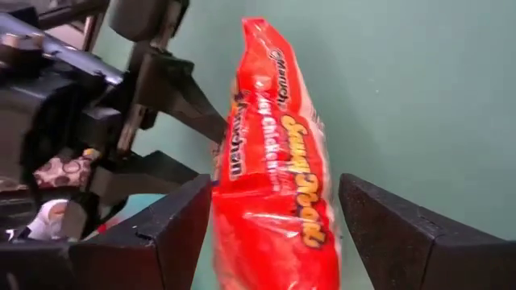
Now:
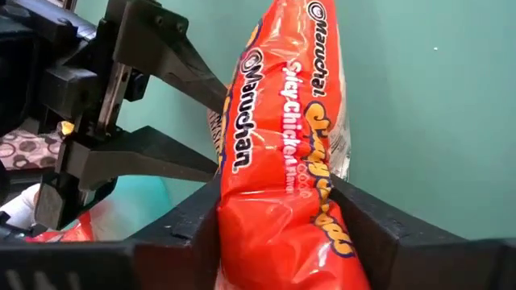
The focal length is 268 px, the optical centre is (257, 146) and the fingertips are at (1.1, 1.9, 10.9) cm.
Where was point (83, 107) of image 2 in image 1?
[108, 138]
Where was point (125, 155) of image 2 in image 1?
[139, 176]
